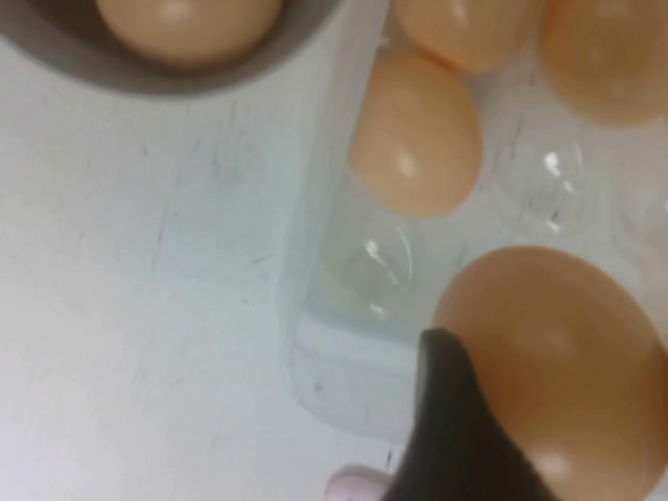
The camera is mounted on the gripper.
<question>closer one? the point at (453, 261) / the point at (457, 387)</question>
<answer>the point at (457, 387)</answer>
<question>What is the depth value of the point at (193, 257)?</question>
<answer>24.4 centimetres</answer>
<question>Where in the image can you see any oval plastic egg? It may not be in the frame, in which case answer 'absent'.</question>
<answer>(553, 354)</answer>
